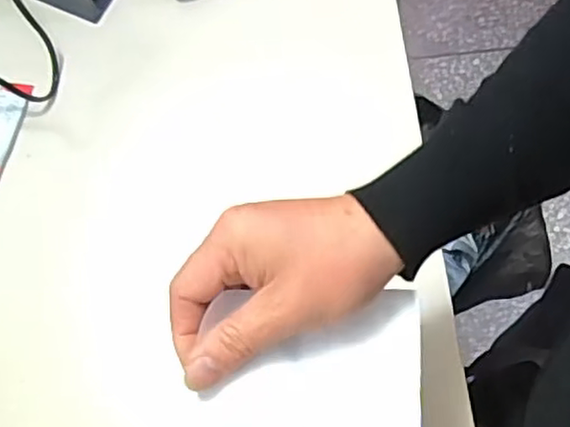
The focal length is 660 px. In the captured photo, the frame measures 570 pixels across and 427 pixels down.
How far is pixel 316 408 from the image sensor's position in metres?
0.408

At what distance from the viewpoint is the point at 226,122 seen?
0.645 meters

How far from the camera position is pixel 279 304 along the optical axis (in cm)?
31.3

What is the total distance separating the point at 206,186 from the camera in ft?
2.062

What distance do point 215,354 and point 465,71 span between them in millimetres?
1363

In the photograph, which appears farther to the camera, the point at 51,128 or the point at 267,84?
the point at 267,84

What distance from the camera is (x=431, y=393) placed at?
49.0 cm

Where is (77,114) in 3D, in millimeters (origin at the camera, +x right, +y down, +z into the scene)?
(-176, -84, 583)

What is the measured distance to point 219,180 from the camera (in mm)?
634

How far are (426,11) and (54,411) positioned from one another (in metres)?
1.358

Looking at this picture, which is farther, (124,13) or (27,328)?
(124,13)

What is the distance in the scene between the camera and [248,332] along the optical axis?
1.048 feet

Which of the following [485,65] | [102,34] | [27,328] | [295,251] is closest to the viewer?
[295,251]

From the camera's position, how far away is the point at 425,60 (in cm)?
154.5

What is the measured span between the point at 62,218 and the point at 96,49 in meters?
0.151

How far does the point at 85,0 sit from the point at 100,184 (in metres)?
0.159

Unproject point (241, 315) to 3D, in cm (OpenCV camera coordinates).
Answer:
(-2.1, 5.0, 32.2)

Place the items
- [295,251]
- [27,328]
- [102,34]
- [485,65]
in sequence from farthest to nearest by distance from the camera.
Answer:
[485,65], [102,34], [27,328], [295,251]

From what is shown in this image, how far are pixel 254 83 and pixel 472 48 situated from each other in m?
1.062

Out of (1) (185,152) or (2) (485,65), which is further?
(2) (485,65)

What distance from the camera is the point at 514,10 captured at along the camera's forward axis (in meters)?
1.615

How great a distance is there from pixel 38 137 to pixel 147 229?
117mm

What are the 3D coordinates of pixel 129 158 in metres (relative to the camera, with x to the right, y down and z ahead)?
(-0.137, -0.048, 0.600)
